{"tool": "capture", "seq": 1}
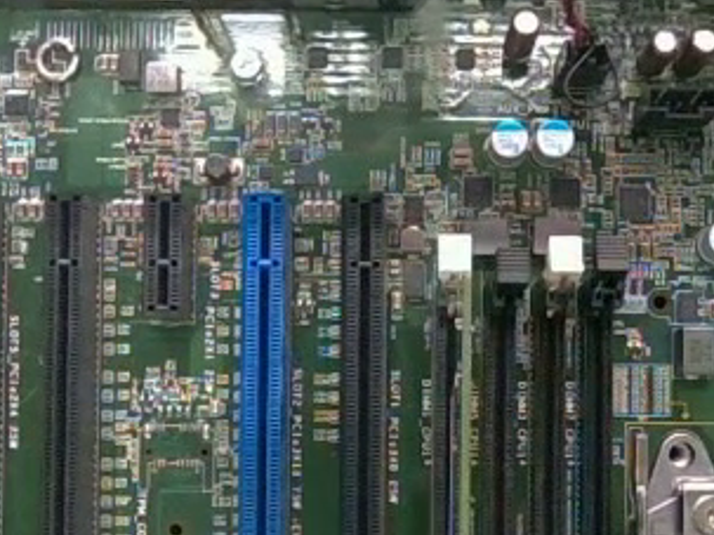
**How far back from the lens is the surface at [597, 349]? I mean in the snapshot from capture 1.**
19.6 cm.

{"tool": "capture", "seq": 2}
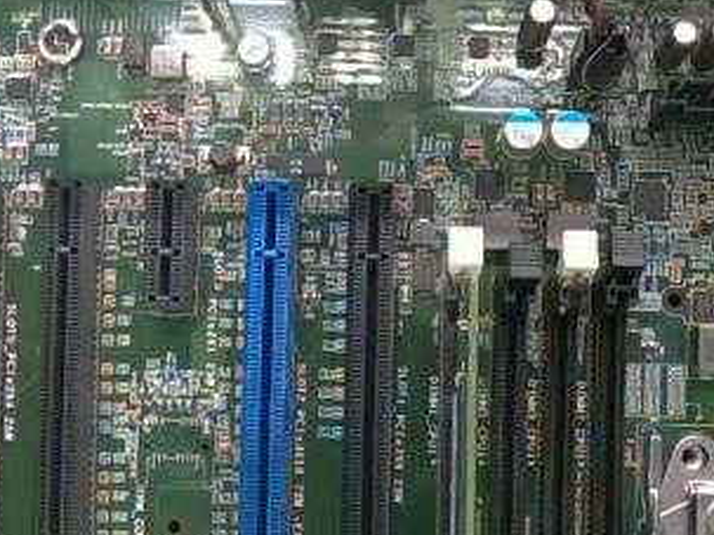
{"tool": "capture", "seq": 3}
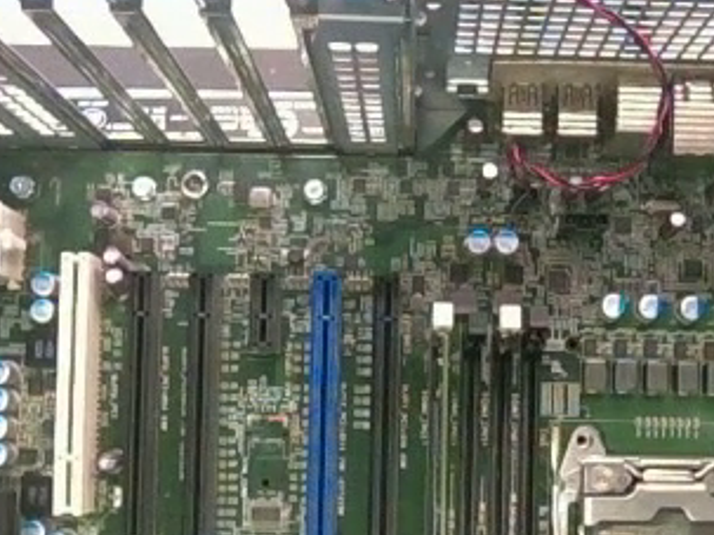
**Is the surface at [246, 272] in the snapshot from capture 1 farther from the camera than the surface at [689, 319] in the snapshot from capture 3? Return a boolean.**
False

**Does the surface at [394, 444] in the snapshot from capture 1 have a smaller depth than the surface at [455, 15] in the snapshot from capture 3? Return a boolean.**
True

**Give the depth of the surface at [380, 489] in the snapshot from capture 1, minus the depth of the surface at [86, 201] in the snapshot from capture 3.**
-14.0 cm.

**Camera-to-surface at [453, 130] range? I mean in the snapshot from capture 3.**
33.0 cm.

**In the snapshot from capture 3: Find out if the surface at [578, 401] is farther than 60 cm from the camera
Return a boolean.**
False

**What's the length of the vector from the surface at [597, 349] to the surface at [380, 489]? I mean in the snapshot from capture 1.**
5.5 cm.

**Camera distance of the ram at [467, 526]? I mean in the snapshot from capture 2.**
18.5 cm.

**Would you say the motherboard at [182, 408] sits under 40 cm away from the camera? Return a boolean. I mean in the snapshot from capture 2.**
True

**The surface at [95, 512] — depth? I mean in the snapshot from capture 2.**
19.2 cm.

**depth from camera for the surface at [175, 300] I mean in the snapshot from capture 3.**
32.7 cm.

